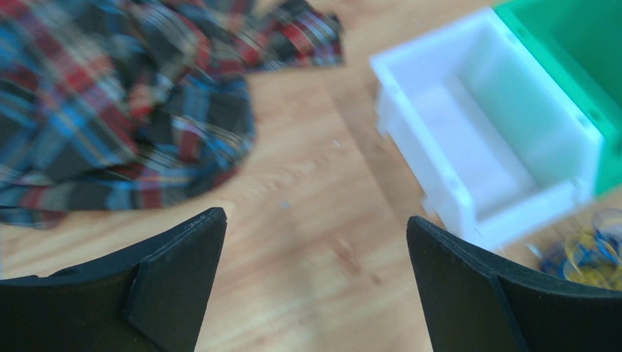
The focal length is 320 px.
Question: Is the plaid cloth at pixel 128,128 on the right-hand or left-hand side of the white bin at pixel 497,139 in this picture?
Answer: left

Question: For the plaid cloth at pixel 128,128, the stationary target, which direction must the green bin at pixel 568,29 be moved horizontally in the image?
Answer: left

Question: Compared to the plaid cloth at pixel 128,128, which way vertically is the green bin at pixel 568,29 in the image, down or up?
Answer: up

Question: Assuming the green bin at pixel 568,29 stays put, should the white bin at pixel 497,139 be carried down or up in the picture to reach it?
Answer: up

